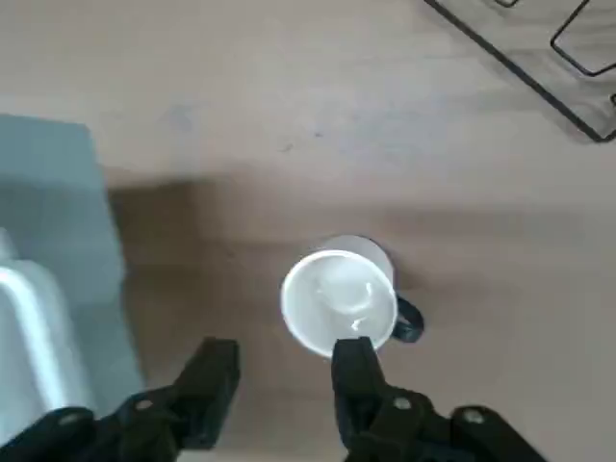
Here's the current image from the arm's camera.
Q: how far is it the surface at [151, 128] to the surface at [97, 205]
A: 196 millimetres
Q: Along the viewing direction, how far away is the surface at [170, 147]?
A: 404 millimetres
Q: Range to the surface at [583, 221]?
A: 329 millimetres
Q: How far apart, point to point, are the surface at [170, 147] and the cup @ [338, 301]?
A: 246 millimetres
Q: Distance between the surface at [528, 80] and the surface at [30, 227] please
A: 380 millimetres
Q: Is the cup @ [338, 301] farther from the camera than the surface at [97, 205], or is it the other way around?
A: the cup @ [338, 301]
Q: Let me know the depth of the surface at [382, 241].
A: 373 millimetres
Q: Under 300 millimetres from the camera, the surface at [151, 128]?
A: no
